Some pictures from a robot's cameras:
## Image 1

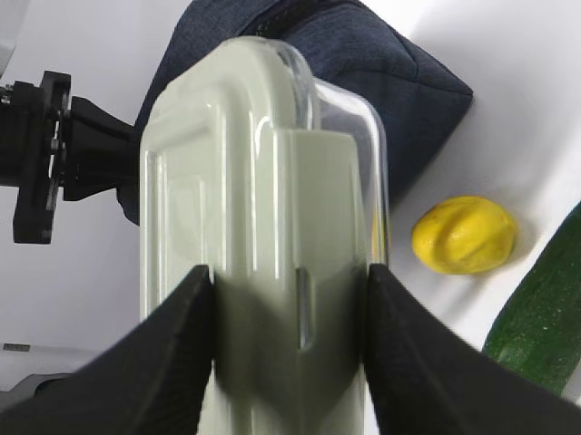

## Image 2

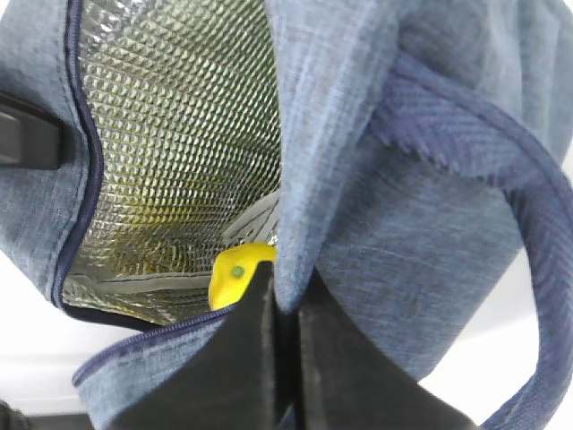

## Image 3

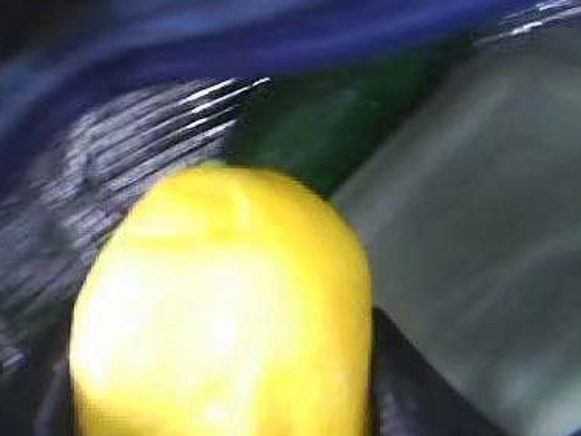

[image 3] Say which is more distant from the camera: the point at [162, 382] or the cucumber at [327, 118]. The cucumber at [327, 118], by depth.
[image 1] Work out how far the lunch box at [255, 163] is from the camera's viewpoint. Looks like 10.0 cm.
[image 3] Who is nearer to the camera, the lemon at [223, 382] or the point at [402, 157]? the lemon at [223, 382]
